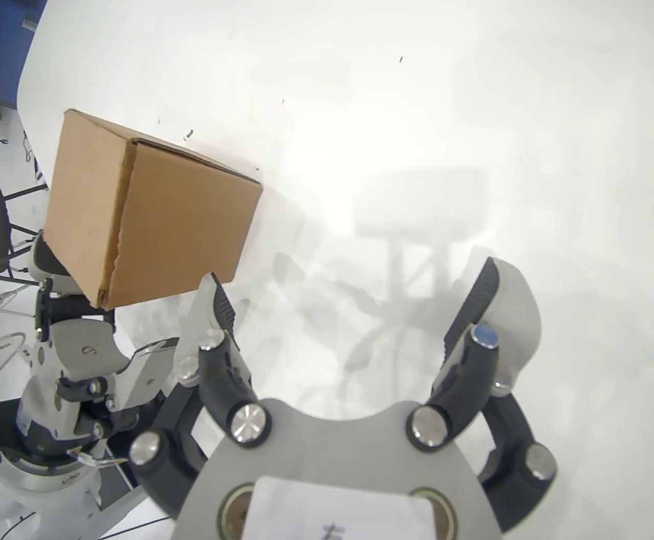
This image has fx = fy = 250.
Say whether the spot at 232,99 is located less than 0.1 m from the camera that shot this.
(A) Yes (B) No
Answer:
B
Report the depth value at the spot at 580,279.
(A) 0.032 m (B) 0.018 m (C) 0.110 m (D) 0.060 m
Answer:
C
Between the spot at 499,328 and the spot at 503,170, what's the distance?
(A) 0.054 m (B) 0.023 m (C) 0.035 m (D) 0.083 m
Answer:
D
